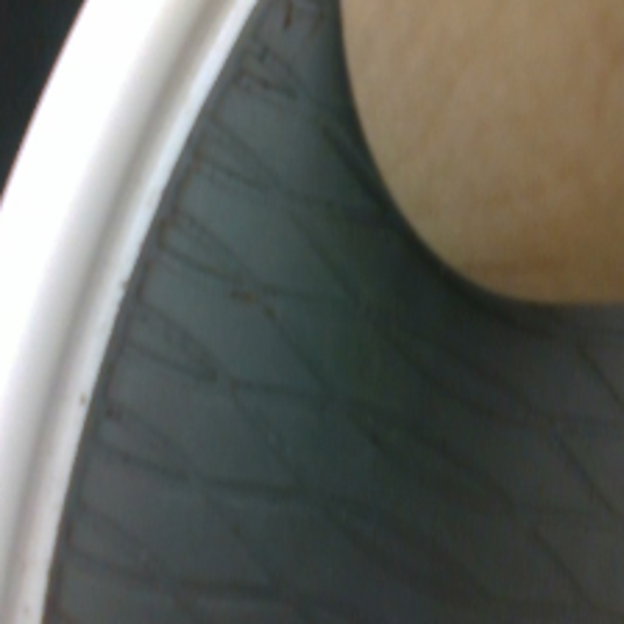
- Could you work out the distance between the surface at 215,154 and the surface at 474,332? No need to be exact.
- 4cm
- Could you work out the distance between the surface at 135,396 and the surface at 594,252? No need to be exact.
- 6cm
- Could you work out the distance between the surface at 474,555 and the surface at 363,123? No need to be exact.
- 5cm
